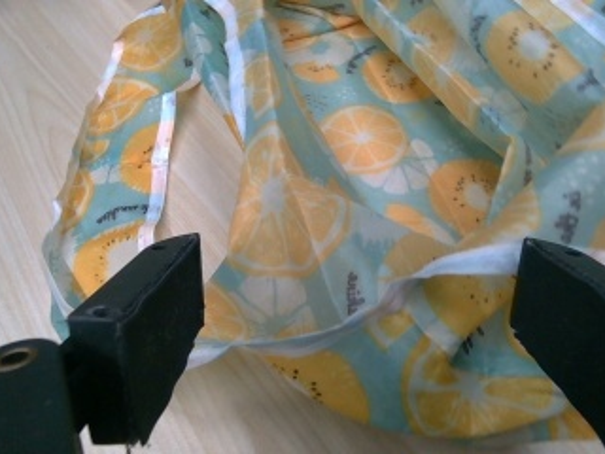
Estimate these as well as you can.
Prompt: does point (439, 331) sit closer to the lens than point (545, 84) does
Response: yes

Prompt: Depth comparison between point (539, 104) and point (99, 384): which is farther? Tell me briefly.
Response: It would be point (539, 104).

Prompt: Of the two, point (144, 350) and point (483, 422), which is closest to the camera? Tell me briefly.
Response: Point (144, 350), I think.

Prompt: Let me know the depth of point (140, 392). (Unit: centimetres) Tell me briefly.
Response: Close to 7 cm.

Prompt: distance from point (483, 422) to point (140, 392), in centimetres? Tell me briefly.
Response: 11 cm

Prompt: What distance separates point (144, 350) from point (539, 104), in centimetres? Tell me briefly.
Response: Roughly 17 cm in a straight line.

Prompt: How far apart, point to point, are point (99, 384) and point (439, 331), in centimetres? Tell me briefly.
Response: About 10 cm apart.

